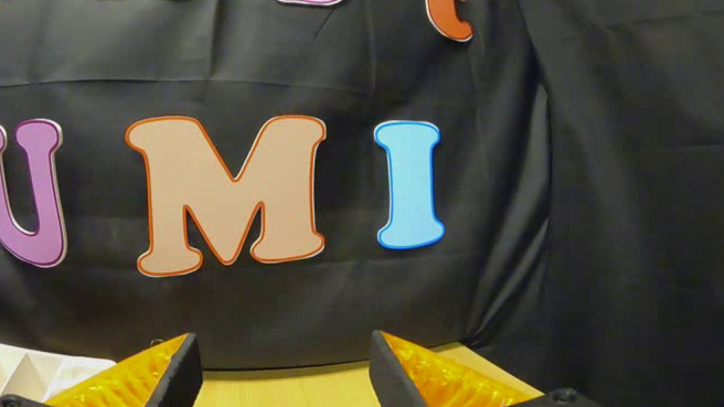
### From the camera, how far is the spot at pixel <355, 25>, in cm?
Approximately 65.0 centimeters

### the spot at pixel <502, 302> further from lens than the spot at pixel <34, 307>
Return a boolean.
True

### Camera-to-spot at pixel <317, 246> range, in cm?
Approximately 62.2 centimeters

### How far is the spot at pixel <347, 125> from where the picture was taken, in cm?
Approximately 64.6 centimeters

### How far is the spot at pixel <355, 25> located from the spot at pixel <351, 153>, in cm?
Approximately 31.0 centimeters

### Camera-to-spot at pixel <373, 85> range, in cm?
Approximately 67.0 centimeters

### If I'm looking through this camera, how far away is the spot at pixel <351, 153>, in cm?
Approximately 65.7 centimeters

